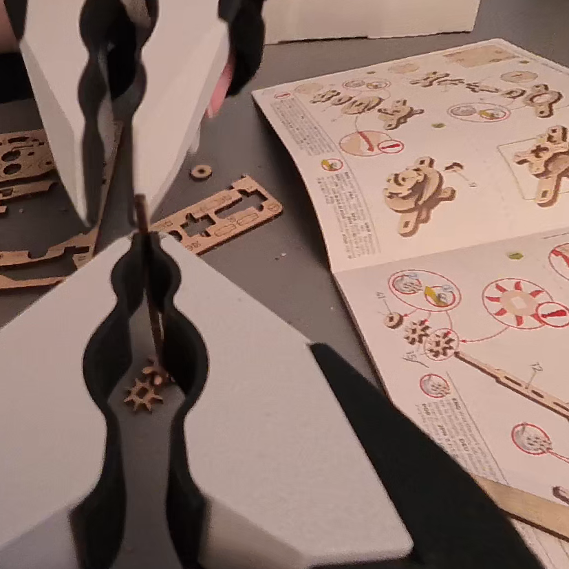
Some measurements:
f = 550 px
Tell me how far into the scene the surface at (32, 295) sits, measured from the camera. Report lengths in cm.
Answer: Roughly 22.3 centimetres
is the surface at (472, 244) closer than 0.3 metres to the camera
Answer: Yes
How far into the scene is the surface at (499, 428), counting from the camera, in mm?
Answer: Roughly 189 millimetres
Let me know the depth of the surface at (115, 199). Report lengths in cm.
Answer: Roughly 25.5 centimetres
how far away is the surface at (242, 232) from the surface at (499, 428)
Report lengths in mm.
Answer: Roughly 121 millimetres
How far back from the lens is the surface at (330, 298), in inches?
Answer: Roughly 8.8 inches
